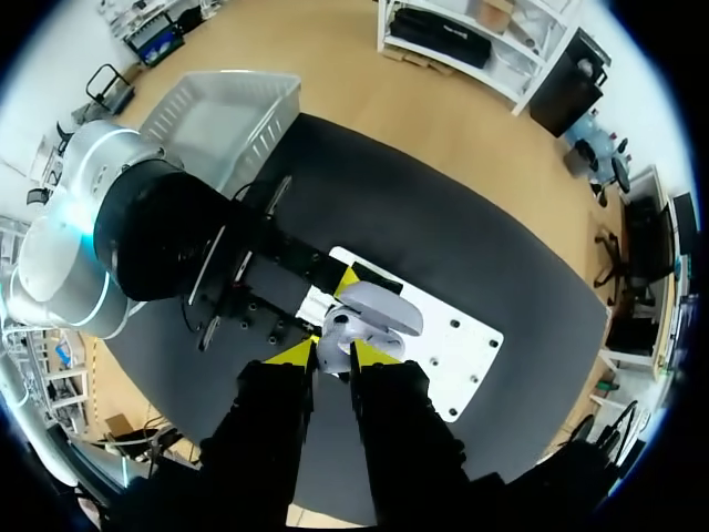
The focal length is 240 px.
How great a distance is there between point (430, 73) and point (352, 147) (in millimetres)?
1587

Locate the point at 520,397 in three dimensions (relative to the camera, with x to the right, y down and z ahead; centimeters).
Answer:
(31.8, 24.7, 26.9)

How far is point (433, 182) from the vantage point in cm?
33.0

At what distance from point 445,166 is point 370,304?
1252 mm

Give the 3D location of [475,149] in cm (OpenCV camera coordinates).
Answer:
(80.2, -65.1, 111.9)

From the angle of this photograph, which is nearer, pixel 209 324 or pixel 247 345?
pixel 209 324

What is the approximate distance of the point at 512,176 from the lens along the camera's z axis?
1084 mm

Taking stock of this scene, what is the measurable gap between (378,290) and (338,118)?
135.4cm

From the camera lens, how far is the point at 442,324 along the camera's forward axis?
0.965ft

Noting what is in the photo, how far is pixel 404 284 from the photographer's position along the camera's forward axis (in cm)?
30.6

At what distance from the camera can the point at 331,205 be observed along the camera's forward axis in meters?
0.33

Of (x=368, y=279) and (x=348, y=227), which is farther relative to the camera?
(x=348, y=227)

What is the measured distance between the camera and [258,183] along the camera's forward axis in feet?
1.14

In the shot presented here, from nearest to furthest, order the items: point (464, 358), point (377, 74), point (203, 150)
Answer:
point (464, 358), point (203, 150), point (377, 74)

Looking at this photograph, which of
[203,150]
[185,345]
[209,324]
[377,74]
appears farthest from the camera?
[377,74]

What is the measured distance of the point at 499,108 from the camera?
3.789 ft

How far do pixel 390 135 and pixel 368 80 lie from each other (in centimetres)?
52.2

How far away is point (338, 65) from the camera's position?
126.1 centimetres

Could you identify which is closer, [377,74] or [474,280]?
[474,280]

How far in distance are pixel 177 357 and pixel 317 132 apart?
0.46 metres

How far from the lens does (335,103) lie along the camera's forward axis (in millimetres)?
1206

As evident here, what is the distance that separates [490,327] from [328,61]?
1868 millimetres

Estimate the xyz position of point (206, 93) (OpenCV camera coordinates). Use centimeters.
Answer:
(-30.9, -38.0, 37.3)
